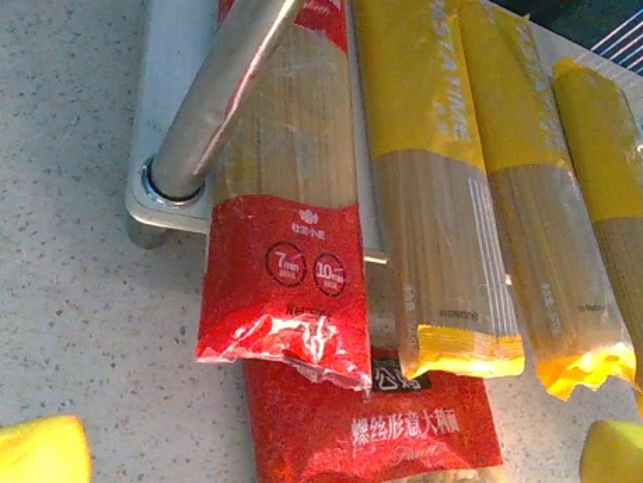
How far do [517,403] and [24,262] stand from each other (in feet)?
1.128

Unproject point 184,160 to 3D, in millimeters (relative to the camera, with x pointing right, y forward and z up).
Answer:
(-59, 234, 35)

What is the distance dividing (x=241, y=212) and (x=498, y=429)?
26.2 cm

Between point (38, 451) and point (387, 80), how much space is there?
0.299 metres

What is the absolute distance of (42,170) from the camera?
30.2 cm

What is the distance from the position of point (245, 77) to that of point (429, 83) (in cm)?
18.8

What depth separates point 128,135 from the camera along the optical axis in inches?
13.17

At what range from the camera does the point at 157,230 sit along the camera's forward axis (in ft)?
0.959

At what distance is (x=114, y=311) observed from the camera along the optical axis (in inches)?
11.49

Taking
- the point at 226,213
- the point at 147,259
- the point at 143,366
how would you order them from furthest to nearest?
1. the point at 147,259
2. the point at 143,366
3. the point at 226,213

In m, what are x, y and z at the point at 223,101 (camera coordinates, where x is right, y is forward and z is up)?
(-0.035, 0.197, 0.050)

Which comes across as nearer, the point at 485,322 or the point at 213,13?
the point at 485,322

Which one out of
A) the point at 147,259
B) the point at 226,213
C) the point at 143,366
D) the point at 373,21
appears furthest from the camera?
the point at 373,21

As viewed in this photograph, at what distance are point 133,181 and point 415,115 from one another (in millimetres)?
167

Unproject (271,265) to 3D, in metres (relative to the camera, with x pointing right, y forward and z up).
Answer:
(-0.022, 0.235, -0.010)

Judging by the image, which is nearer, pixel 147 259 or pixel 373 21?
pixel 147 259

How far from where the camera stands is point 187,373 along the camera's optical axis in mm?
298

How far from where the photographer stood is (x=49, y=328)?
274 millimetres

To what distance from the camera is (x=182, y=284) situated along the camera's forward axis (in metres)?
0.316

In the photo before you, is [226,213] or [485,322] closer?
[226,213]

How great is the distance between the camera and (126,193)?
0.854 feet

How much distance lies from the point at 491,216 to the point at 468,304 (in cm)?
6.8

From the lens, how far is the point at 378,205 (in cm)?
31.2
